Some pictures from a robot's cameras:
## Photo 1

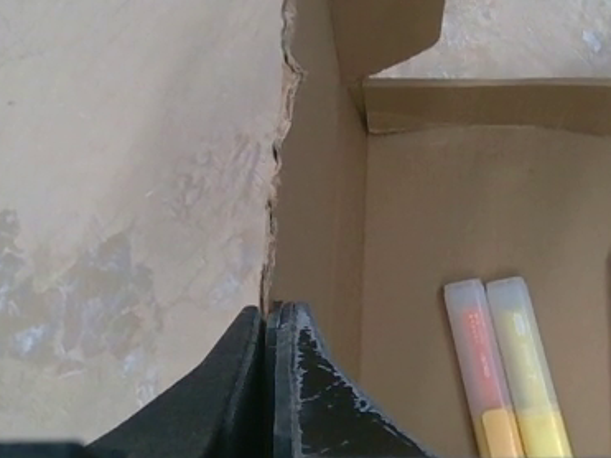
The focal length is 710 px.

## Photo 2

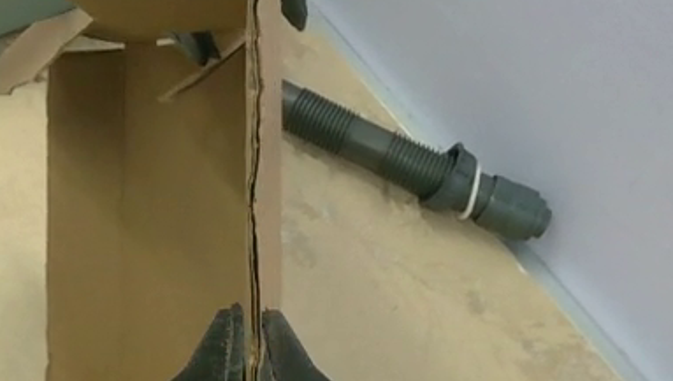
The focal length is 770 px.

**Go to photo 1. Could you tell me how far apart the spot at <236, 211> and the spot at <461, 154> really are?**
Approximately 148mm.

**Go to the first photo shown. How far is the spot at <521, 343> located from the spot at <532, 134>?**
They're about 131mm apart.

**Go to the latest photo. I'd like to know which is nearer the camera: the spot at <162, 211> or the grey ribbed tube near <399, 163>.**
The closer one is the spot at <162, 211>.

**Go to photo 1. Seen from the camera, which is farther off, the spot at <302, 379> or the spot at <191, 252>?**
My answer is the spot at <191, 252>.

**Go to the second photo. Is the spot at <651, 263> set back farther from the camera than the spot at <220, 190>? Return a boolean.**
true

